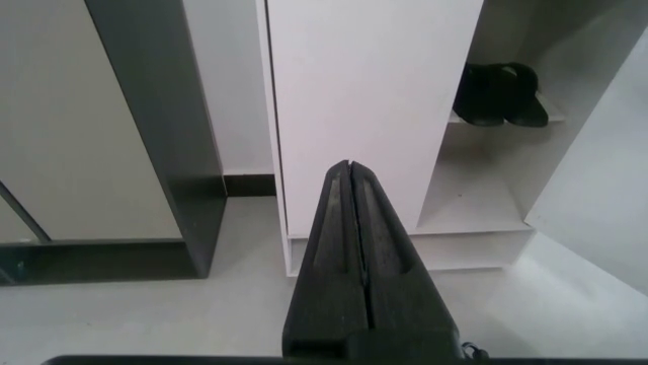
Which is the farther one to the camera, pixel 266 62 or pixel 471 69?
pixel 471 69

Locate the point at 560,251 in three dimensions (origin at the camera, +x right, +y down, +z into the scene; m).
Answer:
(0.631, 0.168, 0.861)

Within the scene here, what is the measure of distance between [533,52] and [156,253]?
3.200ft

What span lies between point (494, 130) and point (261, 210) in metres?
0.675

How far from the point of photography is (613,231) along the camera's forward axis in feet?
1.961

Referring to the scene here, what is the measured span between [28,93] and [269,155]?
0.545 m

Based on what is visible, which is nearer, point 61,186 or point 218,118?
point 61,186

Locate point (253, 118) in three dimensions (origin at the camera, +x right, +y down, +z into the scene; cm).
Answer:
(-17.1, -18.0, 86.4)

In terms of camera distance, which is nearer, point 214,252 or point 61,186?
point 61,186

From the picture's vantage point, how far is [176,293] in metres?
0.779

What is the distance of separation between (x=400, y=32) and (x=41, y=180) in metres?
0.631

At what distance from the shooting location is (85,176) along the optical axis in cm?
56.7

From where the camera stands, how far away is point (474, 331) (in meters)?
0.726

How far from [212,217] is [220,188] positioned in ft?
0.361

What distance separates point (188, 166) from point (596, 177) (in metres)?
0.778

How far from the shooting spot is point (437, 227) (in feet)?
2.425

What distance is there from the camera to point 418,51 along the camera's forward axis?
1.476ft

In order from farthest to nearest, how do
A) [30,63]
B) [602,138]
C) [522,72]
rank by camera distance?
1. [522,72]
2. [602,138]
3. [30,63]

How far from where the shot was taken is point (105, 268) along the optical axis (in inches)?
30.88

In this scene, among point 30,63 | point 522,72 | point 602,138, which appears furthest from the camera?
point 522,72

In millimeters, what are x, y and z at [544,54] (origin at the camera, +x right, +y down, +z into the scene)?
(469, -278, 686)

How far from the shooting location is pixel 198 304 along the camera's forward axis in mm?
761

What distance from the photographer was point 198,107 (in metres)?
0.768
